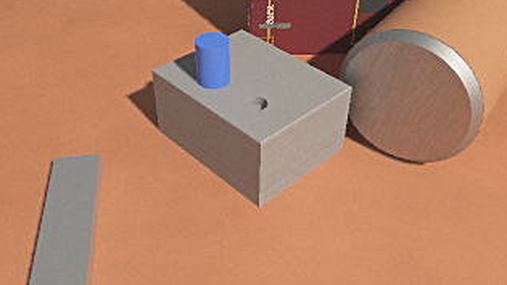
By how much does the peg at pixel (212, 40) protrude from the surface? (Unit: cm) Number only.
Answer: 2
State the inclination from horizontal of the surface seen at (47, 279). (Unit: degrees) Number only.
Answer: 0
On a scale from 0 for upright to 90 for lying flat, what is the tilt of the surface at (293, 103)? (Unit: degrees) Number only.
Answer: 90
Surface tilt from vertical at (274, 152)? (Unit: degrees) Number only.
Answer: 0
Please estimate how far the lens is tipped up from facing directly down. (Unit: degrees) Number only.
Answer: 50
